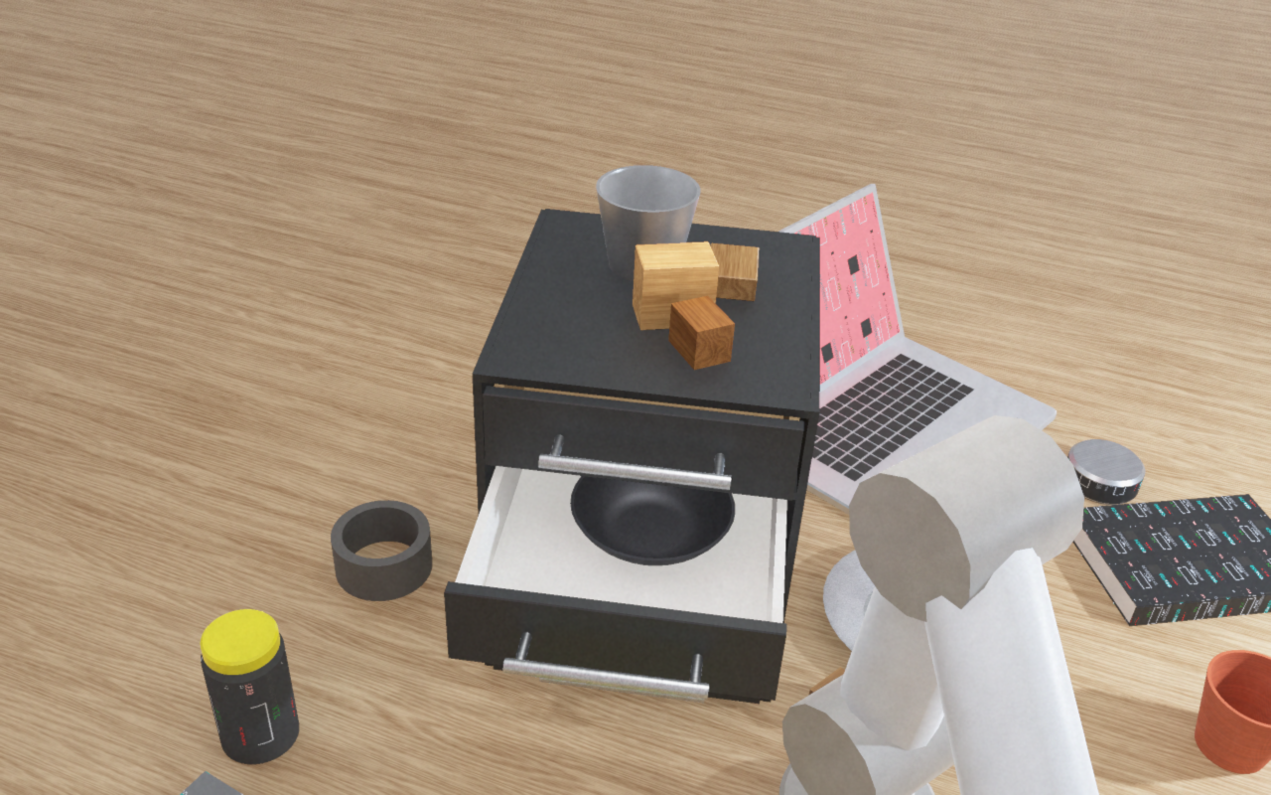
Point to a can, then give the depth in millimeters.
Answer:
(1106, 471), 1352 millimeters

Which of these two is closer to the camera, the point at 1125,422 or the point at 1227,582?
the point at 1227,582

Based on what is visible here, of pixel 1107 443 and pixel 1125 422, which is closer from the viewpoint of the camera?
pixel 1107 443

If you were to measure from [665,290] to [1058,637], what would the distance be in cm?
41.0

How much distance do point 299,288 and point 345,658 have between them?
69.4 cm

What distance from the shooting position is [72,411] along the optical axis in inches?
55.60

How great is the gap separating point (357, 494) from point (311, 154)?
89.9 cm

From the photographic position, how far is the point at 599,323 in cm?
99.8

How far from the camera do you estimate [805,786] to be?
0.938 m

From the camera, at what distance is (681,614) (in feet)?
2.813

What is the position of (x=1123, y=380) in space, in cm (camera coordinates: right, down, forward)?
(64.3, -2.3, 156.8)

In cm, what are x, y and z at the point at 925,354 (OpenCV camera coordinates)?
(38.4, -5.7, 157.5)

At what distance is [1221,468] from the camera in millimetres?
1424

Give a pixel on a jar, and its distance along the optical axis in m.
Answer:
[249, 686], 0.963 m

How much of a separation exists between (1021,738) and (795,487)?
1.037 feet

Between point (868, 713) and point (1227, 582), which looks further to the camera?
point (1227, 582)

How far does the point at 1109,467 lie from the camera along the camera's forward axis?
1.359m

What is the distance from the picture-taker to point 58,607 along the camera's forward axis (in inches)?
45.72

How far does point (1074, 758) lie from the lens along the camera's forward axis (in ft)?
2.267
